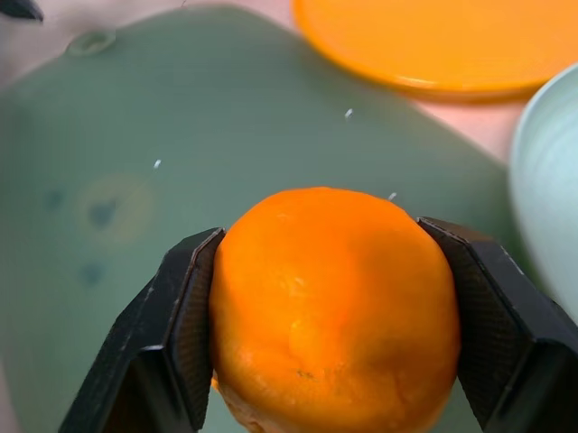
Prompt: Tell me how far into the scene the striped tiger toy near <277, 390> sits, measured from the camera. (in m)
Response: not found

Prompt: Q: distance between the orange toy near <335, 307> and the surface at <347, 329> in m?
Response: 0.004m

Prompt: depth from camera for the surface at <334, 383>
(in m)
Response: 0.062m

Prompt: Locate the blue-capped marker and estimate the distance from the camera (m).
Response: not found

